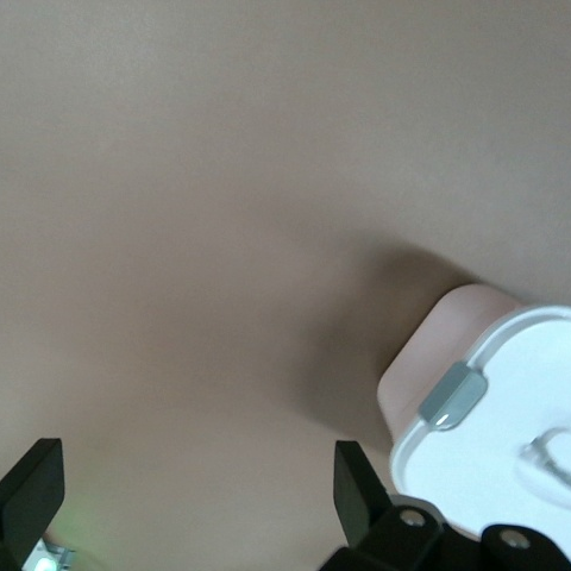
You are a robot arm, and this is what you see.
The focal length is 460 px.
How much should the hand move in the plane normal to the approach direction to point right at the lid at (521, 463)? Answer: 29.4 centimeters right, then 12.8 centimeters down
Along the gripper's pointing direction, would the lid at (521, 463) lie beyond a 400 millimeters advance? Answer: nope
